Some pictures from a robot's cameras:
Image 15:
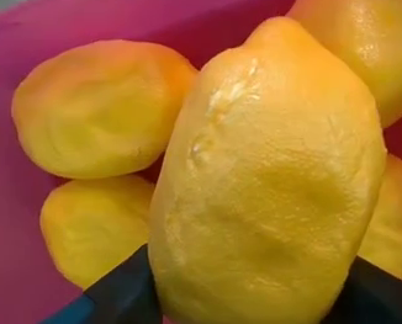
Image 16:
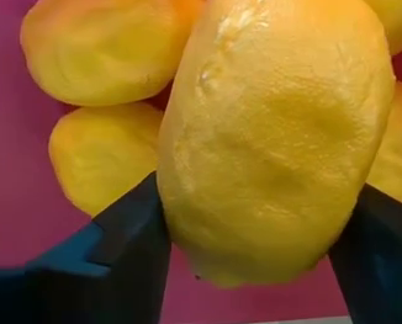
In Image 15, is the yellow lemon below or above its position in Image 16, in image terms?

below

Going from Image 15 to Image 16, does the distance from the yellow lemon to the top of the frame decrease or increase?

decrease

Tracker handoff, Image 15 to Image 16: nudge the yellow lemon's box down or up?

up

